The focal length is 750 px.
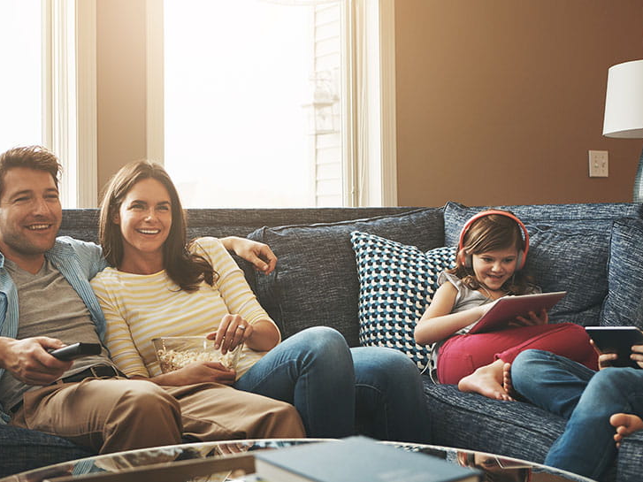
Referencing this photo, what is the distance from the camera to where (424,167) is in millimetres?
3318

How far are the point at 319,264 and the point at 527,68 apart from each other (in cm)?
188

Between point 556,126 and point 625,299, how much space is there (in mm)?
1870

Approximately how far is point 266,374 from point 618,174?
2855mm

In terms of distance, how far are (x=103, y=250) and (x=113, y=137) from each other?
2.51ft

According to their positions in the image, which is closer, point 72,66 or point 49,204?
point 49,204

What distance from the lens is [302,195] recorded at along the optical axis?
10.4ft

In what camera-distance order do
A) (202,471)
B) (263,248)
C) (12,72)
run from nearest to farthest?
1. (202,471)
2. (263,248)
3. (12,72)

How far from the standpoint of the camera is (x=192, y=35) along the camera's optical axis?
2858 mm

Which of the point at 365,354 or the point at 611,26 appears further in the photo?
the point at 611,26

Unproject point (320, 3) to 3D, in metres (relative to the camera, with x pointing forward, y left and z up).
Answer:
(2.14, 0.00, 0.68)

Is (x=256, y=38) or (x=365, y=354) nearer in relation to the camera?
(x=365, y=354)

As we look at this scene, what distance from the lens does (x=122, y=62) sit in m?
2.62

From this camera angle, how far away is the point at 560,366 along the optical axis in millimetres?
1788

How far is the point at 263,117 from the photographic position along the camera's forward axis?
3039 mm

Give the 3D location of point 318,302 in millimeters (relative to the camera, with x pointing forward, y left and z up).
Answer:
(2242, 8, -185)

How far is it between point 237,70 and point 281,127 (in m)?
0.30

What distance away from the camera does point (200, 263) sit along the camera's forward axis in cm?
198

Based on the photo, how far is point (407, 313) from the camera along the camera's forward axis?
7.18ft

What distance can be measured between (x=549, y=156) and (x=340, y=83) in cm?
116

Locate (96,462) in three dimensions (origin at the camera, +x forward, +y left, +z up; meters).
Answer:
(1.07, 0.32, -0.32)

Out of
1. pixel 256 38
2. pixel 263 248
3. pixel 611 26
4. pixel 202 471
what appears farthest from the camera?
pixel 611 26

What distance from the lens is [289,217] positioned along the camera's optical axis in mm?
2525
